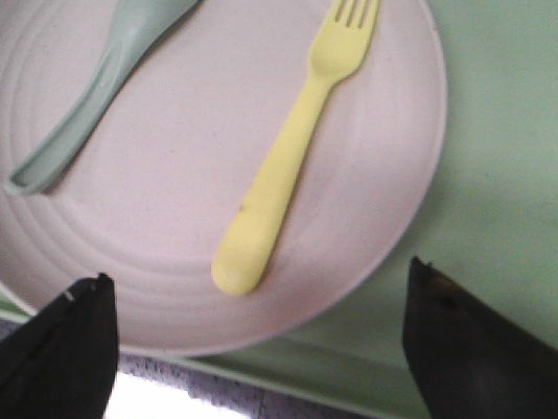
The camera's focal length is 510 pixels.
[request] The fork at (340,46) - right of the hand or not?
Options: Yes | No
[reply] Yes
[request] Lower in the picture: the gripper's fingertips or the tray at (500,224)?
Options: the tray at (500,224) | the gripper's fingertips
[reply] the gripper's fingertips
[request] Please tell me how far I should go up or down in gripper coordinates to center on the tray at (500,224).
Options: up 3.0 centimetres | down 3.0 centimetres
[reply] down 3.0 centimetres
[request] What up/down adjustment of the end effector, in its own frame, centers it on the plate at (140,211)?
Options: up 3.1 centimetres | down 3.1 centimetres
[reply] down 3.1 centimetres
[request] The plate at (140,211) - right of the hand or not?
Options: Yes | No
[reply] No
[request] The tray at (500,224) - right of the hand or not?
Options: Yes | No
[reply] Yes
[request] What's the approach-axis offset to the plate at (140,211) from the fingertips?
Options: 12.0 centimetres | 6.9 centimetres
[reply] 12.0 centimetres
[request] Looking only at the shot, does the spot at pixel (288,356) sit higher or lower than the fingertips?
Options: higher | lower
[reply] lower
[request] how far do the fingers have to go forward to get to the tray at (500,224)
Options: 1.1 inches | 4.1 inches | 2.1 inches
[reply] 4.1 inches
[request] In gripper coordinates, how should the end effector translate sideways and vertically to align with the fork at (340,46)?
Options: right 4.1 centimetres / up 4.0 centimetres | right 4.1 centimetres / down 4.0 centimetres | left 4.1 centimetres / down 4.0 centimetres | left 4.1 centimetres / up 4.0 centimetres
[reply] right 4.1 centimetres / up 4.0 centimetres
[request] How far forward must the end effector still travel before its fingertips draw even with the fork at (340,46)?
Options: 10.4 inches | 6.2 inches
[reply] 6.2 inches
